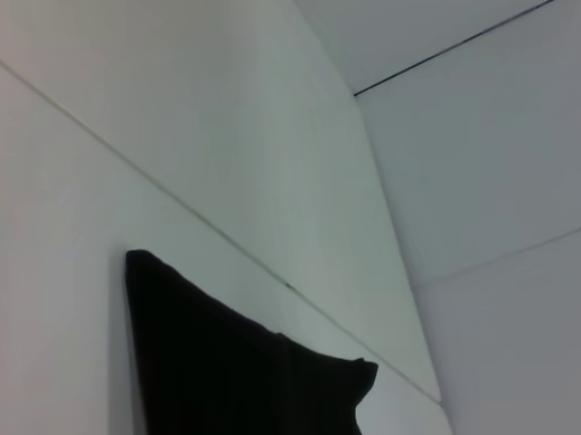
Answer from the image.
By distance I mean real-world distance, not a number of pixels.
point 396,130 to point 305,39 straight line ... 0.24 meters
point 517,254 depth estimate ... 0.96 meters
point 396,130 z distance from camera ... 1.14 meters
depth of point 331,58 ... 1.12 meters
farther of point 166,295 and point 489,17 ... Point 489,17
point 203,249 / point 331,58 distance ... 0.74 meters
